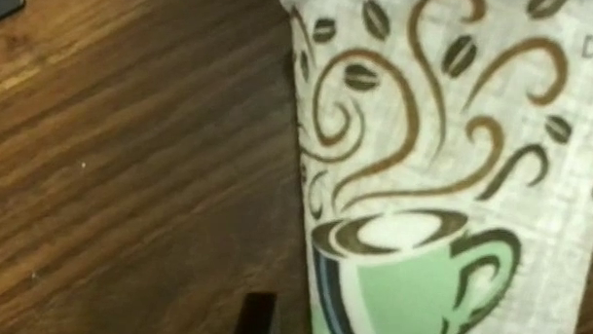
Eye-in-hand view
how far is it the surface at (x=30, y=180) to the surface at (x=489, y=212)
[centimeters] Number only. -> 15.0
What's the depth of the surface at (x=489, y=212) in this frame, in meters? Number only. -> 0.142
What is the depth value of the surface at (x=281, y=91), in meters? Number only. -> 0.224
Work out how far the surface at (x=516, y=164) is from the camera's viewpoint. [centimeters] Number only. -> 14.2
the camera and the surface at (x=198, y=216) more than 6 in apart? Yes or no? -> yes
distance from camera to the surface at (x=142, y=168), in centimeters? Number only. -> 22.6
